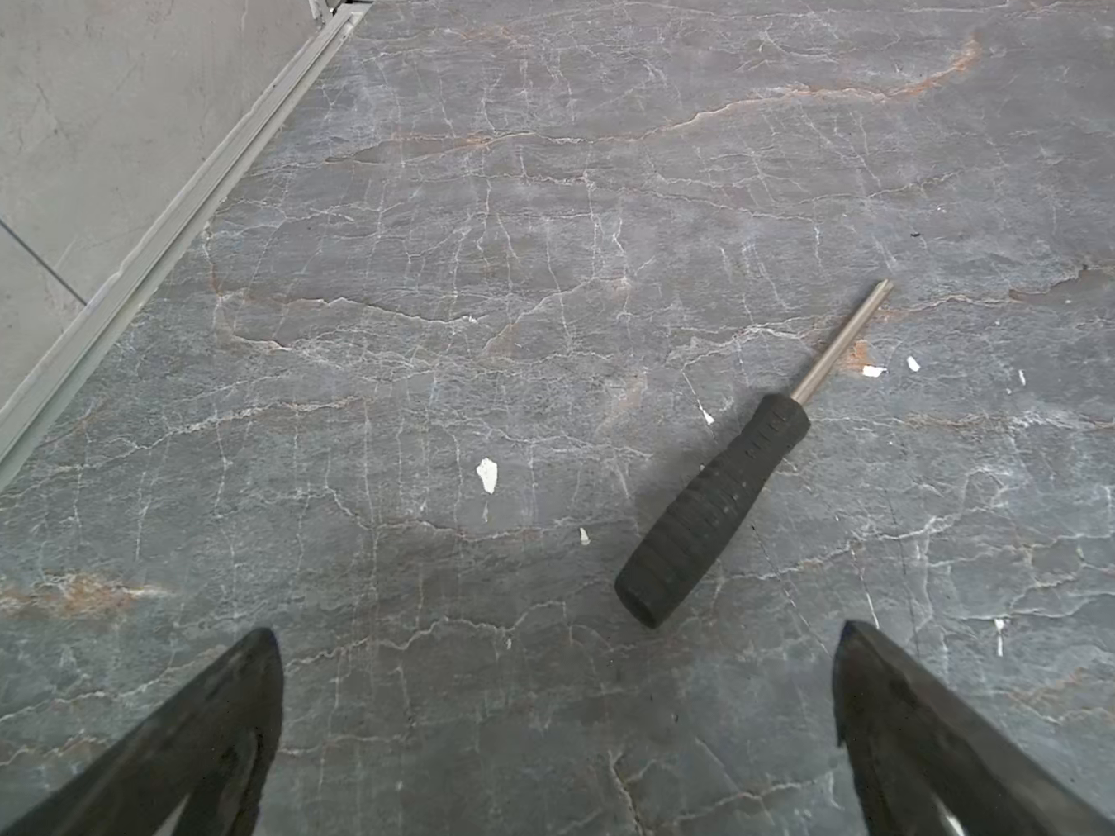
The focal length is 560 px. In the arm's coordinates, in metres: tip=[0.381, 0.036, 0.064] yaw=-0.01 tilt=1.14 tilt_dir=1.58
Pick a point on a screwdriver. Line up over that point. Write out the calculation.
Screwdriver: at (689, 535)
Spot straight below the gripper: (564, 719)
Error right in the picture ~ 0.032 m
Error up in the picture ~ 0.033 m
Picture right, in the arm's axes = (cos(yaw), sin(yaw)) = (cos(-0.01), sin(-0.01)) = (1.000, -0.010)
Picture up, in the arm's axes = (-sin(yaw), cos(yaw)) = (0.010, 1.000)
Move = error right * picture right + error up * picture up = 0.032 * (1.000, -0.010) + 0.033 * (0.010, 1.000) = (0.032, 0.033) m
Goal = tip + move = (0.381, 0.036) + (0.032, 0.033) = (0.413, 0.069) m
Length of the move = sqrt(0.032**2 + 0.033**2) = 0.046 m
Already lined up (within 0.02 m)? 0.046 >= 0.02, so no
